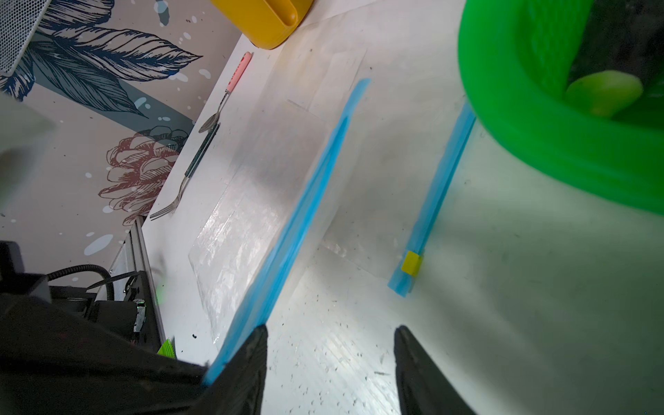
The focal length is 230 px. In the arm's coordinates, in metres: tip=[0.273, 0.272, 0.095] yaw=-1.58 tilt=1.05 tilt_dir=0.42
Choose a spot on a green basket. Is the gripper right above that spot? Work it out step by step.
Green basket: at (519, 38)
Spot straight below the gripper: (404, 333)
Error right in the picture ≈ 0.088 m
Error up in the picture ≈ 0.092 m
Picture right, in the arm's axes = (cos(yaw), sin(yaw)) = (cos(-1.58), sin(-1.58)) = (-0.009, -1.000)
Picture up, in the arm's axes = (-sin(yaw), cos(yaw)) = (1.000, -0.009)
Move = error right · picture right + error up · picture up = 0.088 · (-0.009, -1.000) + 0.092 · (1.000, -0.009) = (0.091, -0.089) m
New position = tip + move = (0.273, 0.272) + (0.091, -0.089) = (0.364, 0.183) m
Length of the move = √(0.091² + (-0.089)²) = 0.127 m
Lined up (within 0.02 m)? 0.127 ≥ 0.02, so no
